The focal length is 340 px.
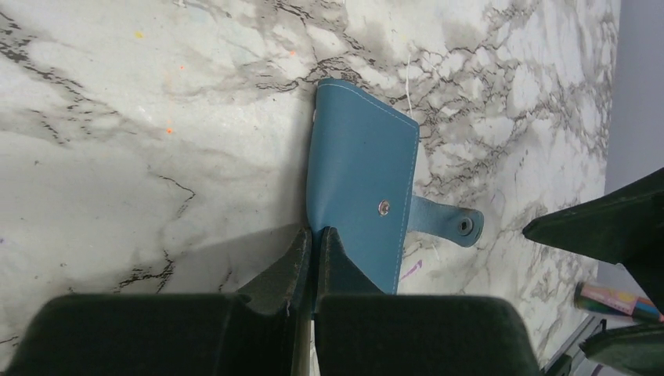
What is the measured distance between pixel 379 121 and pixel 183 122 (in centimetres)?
9.0

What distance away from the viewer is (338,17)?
6.54 inches

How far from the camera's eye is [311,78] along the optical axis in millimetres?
159

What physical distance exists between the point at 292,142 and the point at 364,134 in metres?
0.034

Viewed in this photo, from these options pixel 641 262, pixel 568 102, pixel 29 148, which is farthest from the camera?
pixel 568 102

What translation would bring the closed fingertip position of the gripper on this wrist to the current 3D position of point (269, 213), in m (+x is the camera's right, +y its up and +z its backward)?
(-0.022, 0.009, 0.000)

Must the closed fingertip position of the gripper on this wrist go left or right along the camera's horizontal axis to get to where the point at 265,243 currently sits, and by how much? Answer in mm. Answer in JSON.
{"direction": "left", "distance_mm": 24}

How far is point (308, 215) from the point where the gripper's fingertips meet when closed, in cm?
1.1

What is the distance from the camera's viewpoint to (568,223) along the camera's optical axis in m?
0.189

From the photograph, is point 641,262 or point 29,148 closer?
point 29,148

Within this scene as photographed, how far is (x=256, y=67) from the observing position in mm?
140

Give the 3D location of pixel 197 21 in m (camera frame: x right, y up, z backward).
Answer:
(-0.050, 0.062, -0.123)

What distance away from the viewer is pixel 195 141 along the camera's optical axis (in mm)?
126

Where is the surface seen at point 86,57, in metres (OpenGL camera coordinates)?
(-0.076, 0.041, -0.103)

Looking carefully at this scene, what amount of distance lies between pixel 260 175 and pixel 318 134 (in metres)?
0.031

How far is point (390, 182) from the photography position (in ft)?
0.576

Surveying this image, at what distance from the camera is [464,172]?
0.261 m

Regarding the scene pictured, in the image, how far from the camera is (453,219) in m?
0.185

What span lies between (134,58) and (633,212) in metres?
0.247

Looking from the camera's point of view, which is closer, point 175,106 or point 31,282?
point 31,282

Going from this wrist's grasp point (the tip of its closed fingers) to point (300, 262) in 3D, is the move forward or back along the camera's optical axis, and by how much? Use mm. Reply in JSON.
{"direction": "back", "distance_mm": 48}

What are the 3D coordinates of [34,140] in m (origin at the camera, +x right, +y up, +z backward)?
(-0.086, 0.015, -0.096)

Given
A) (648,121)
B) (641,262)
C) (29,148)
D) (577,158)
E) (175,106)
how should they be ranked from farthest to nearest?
(648,121), (577,158), (641,262), (175,106), (29,148)

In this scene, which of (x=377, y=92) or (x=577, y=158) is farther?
(x=577, y=158)

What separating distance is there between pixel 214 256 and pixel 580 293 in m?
0.577

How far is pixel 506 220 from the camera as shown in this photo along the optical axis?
0.319 metres

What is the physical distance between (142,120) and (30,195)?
0.125 ft
